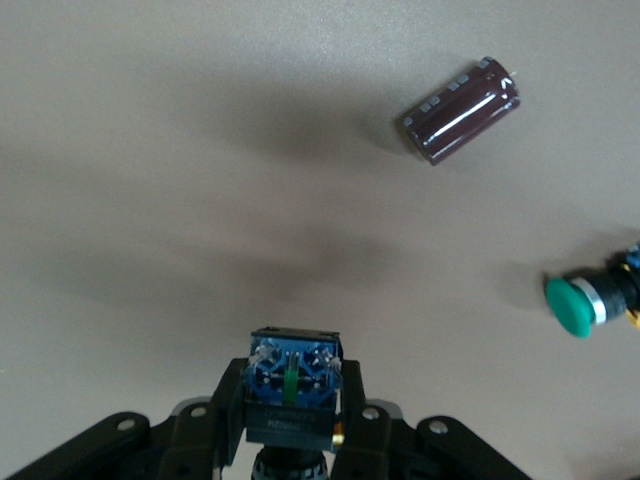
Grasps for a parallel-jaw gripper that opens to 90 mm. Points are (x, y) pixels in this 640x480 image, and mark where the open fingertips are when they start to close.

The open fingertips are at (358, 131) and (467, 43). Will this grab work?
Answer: No

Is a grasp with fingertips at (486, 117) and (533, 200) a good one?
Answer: No

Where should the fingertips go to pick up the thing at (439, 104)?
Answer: [[427, 69], [479, 149]]

